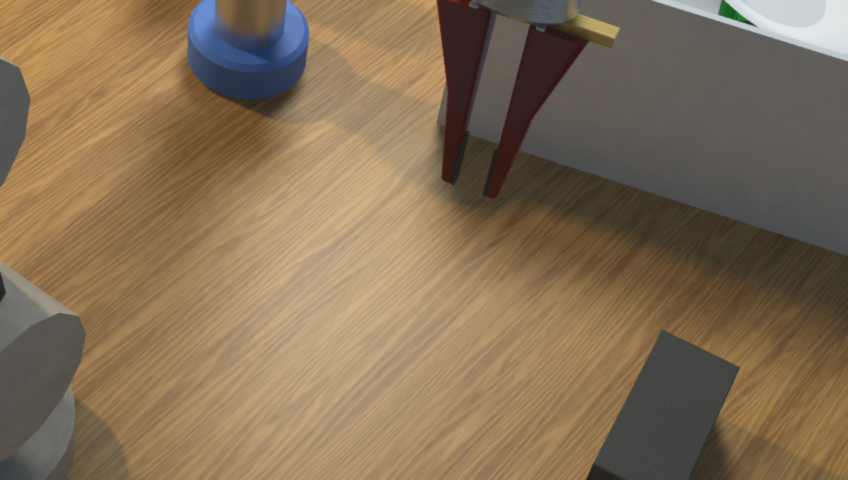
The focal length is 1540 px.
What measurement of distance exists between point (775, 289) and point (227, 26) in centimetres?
42.6

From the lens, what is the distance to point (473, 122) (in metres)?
1.111

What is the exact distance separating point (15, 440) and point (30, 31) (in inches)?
15.57

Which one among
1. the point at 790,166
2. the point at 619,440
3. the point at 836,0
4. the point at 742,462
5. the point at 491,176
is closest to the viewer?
the point at 491,176

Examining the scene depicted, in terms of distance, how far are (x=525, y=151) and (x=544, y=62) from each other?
0.372 m

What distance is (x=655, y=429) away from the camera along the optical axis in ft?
3.002

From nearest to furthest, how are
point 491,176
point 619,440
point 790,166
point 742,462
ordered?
point 491,176 < point 619,440 < point 742,462 < point 790,166

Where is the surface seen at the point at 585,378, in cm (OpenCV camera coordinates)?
(10.5, 9.0, 100.0)

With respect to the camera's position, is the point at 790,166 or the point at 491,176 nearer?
the point at 491,176

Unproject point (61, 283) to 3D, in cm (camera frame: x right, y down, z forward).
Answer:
(-23.3, 2.8, 98.8)

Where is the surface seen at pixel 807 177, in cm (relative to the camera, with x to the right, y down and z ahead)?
(26.4, -4.3, 105.6)

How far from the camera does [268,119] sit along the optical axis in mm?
1102

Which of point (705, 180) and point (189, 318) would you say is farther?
point (705, 180)

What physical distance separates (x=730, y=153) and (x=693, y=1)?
0.228 meters

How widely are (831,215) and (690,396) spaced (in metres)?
0.219

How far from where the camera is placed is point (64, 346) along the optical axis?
82.2cm

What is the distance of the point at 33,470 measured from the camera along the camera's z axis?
0.863 meters

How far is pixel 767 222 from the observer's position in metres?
1.099

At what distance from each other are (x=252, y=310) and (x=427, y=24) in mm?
308

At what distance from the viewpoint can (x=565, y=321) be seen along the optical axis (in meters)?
1.027

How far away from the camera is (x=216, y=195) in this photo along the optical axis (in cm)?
105.1

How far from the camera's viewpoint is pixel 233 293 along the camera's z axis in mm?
1002
